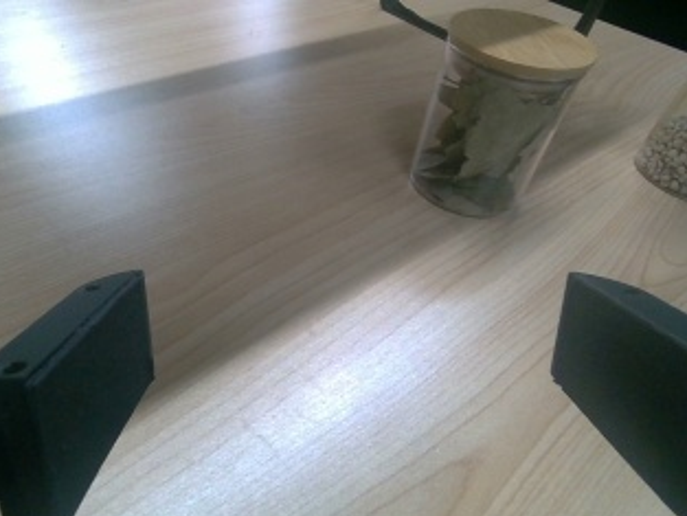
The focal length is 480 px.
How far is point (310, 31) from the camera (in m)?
0.41
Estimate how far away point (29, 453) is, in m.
0.06
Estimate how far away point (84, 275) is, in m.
0.21
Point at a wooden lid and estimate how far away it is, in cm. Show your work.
Position in the image: (516, 42)
Edges: (451, 27), (594, 63)
Size in pixels = √((594 - 451)² + (63 - 27)²) = 147 px
Actual size ≈ 6.2 cm
Depth = focal length · actual size / size in pixels = 480 · 6.2 / 147 = 20.2 cm
